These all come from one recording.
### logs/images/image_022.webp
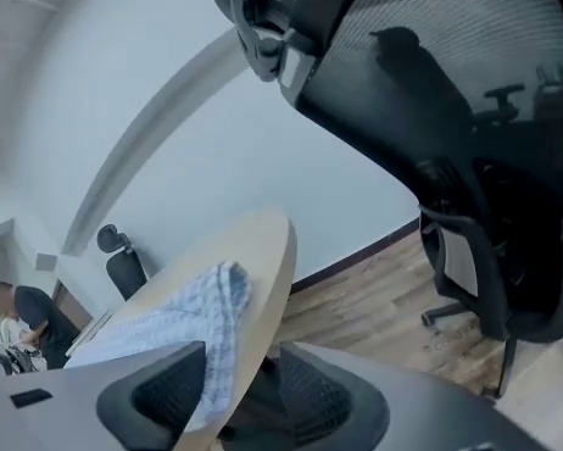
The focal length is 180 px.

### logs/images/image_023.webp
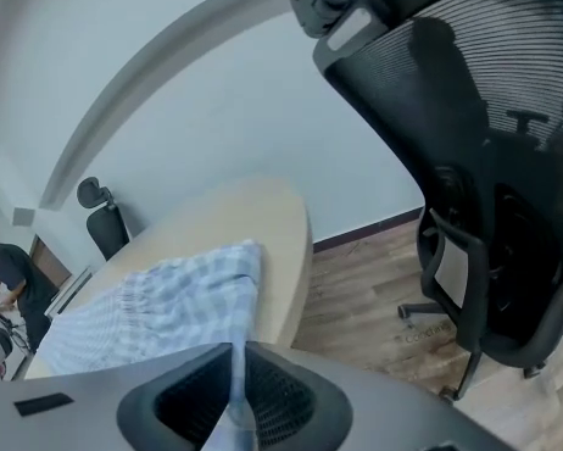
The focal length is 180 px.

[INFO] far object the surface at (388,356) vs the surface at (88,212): The surface at (88,212)
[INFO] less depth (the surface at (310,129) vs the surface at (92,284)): The surface at (92,284)
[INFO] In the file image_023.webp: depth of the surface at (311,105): 85.7 centimeters
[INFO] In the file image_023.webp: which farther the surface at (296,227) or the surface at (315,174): The surface at (315,174)
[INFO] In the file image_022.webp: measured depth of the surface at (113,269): 73.2 centimeters
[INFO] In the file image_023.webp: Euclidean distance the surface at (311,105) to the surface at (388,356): 115.2 centimeters
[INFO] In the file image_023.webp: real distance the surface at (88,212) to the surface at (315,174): 173.4 centimeters
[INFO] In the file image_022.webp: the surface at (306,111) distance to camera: 39.0 centimeters
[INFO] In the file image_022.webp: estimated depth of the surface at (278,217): 33.9 centimeters
